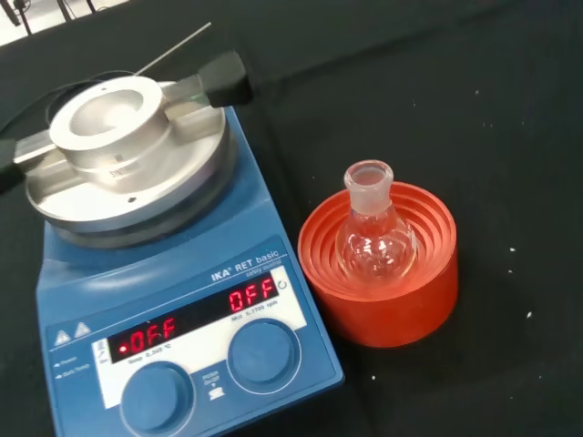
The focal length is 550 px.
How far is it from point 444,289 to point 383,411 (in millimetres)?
76

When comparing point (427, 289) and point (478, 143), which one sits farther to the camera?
point (478, 143)

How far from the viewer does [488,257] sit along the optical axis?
36.3 cm

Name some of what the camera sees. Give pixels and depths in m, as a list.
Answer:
- hotplate [155,274]: 0.340 m
- flask [373,238]: 0.321 m
- stand [383,278]: 0.331 m

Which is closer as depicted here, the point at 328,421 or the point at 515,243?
the point at 328,421

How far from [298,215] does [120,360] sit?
171 millimetres

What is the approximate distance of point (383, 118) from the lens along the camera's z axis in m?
0.484

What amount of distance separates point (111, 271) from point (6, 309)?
0.138 meters

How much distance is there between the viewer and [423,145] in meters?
0.450

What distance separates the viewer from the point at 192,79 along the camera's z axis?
1.228 feet

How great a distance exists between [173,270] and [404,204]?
151 mm

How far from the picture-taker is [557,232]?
365 millimetres

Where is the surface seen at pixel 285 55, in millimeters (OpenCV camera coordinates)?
(-9, -175, 594)

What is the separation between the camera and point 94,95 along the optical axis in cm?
38.4

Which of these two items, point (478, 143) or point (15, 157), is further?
point (478, 143)

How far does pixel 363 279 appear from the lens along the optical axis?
33.4 cm

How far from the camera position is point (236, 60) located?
0.372 m

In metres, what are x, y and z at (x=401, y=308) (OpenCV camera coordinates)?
(0.059, 0.049, 0.306)
